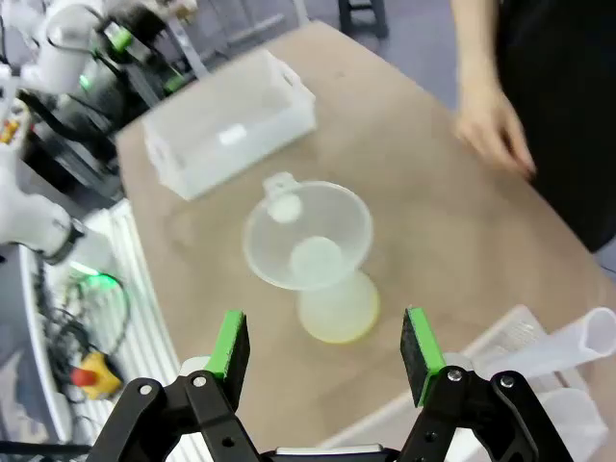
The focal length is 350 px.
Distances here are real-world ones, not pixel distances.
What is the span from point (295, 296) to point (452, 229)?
242 millimetres

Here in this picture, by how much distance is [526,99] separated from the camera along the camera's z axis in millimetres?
426

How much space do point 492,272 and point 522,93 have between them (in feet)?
0.90

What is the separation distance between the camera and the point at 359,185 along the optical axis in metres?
0.53

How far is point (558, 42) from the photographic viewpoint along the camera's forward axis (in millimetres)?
305

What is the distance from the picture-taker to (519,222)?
1.479ft

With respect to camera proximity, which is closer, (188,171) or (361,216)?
(361,216)

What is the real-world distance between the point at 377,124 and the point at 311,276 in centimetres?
37.9

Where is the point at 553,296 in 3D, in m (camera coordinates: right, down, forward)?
(0.336, 0.083, 0.395)

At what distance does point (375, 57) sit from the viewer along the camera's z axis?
66.6cm

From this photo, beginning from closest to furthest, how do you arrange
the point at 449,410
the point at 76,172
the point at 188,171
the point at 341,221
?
the point at 449,410, the point at 341,221, the point at 188,171, the point at 76,172

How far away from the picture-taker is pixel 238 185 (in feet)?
1.92

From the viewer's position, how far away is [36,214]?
1.771 feet

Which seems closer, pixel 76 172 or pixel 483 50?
pixel 483 50

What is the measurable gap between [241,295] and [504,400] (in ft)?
1.45

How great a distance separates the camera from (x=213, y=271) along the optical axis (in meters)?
0.52

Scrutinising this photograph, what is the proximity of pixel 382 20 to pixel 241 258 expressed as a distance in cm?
206.8

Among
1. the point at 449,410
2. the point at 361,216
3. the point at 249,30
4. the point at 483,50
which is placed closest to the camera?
the point at 449,410

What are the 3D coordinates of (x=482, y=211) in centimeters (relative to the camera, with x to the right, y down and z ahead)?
(25.4, -3.8, 47.1)

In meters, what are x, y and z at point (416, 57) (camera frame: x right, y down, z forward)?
(0.653, -1.107, 1.889)

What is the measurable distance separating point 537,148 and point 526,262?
0.19 metres

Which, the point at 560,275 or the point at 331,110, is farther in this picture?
the point at 331,110

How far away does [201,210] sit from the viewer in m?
0.58
